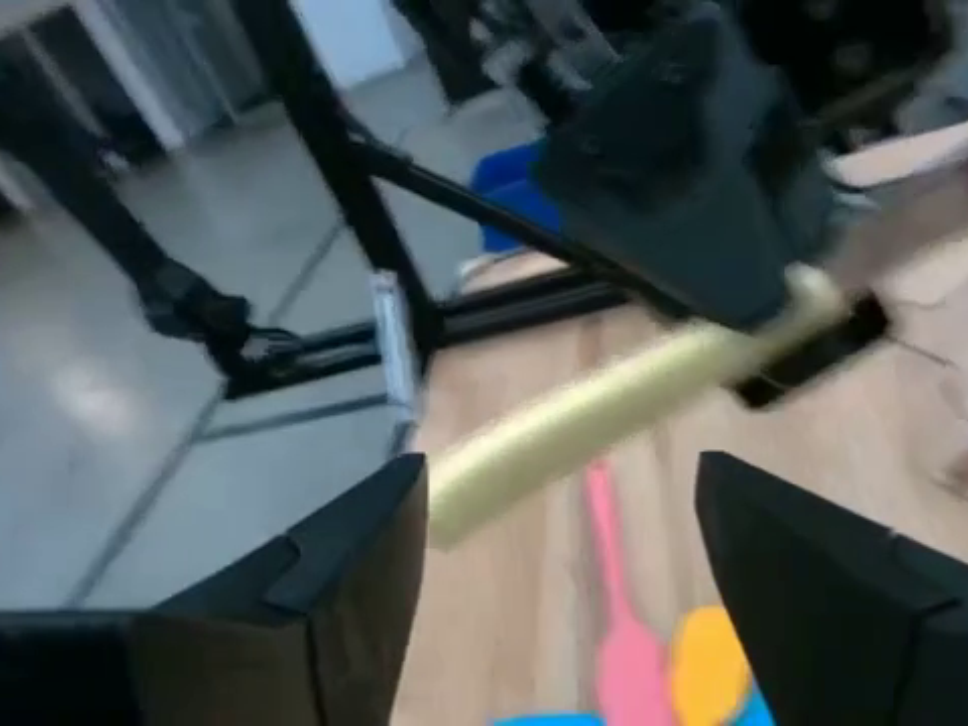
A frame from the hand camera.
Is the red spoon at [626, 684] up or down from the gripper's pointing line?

Go down.

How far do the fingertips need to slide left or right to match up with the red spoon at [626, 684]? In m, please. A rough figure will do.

Just about 0.06 m to the right.

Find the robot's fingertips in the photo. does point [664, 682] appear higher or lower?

In the photo, point [664, 682] appears lower than the robot's fingertips.

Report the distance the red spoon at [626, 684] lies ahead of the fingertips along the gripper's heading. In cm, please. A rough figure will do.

Close to 18 cm.

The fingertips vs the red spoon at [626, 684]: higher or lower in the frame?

In the frame, the fingertips appear higher than the red spoon at [626, 684].

